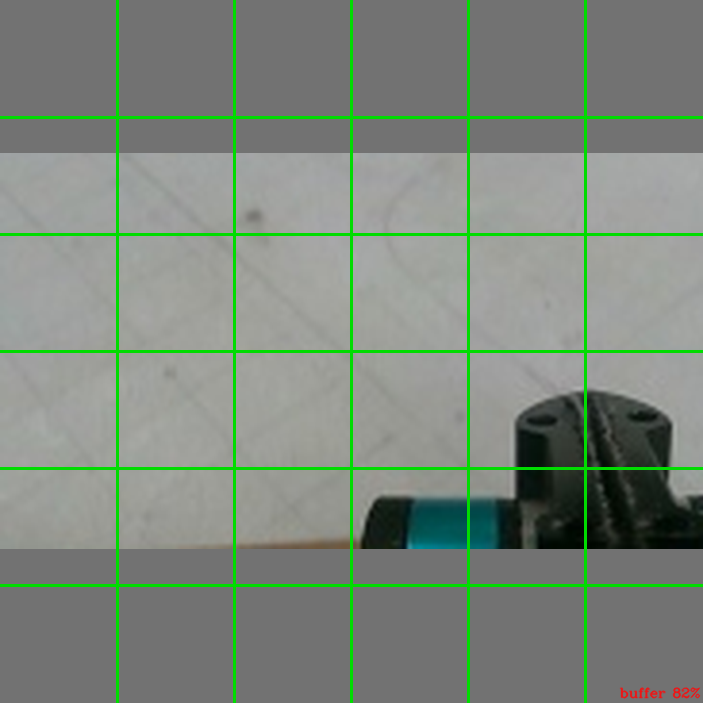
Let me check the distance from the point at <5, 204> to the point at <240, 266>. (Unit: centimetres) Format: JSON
{"estimate_cm": 7.2}
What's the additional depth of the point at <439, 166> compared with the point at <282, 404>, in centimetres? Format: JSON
{"estimate_cm": 4.7}
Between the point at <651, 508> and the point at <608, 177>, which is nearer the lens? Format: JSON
{"estimate": "point at <651, 508>"}
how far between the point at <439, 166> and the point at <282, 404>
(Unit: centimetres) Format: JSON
{"estimate_cm": 8.5}
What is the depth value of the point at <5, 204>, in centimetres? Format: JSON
{"estimate_cm": 24.1}
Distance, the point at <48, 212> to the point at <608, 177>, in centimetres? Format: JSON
{"estimate_cm": 14.5}
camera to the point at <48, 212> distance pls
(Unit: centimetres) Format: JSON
{"estimate_cm": 23.5}
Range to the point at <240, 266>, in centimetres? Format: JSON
{"estimate_cm": 21.0}
